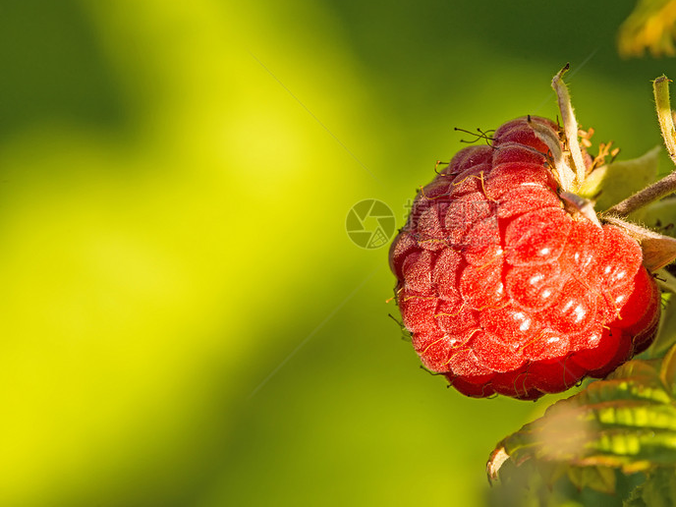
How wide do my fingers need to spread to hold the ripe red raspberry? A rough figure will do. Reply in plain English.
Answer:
I'd put it at 2 cm.
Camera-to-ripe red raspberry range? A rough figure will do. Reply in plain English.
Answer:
Roughly 7 cm from the viewpoint.
